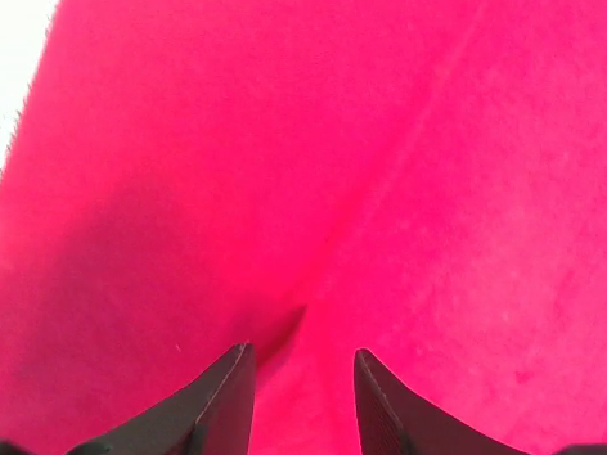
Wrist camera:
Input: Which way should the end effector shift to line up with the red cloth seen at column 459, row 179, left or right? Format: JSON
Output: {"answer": "right"}
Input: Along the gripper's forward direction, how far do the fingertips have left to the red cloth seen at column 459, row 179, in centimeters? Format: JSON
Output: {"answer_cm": 7.1}
